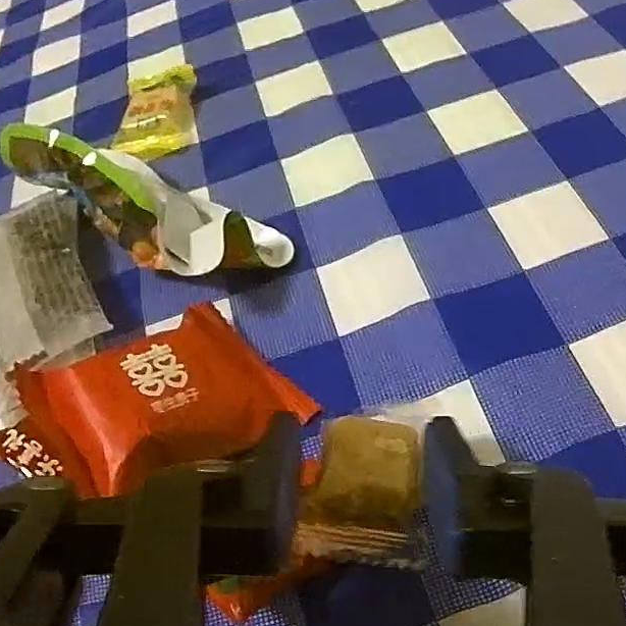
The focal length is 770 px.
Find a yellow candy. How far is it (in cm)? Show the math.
Position in the image: (159, 106)
Edge pixels: (124, 112), (194, 112)
Span in the image = 194 - 124 = 70 px
Physical span ≈ 2.8 cm
Depth = focal length × physical span / span in the image = 770 × 2.8 / 70 = 30.8 cm
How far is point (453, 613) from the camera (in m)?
0.150
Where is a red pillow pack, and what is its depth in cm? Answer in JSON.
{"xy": [150, 397], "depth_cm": 17.2}
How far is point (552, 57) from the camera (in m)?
0.280
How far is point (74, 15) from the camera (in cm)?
40.2
